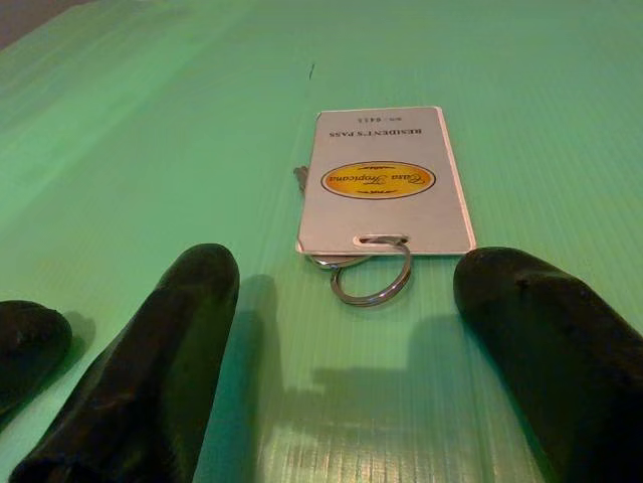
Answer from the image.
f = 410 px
Q1. What's the z-distance of the spot at 630,99 from the camera?
A1. around 0.152 meters

Q2. Depth estimate for the spot at 610,29, please.
A2. around 0.191 meters

Q3. Distance of the spot at 599,249 from the lens?
A3. around 0.108 meters

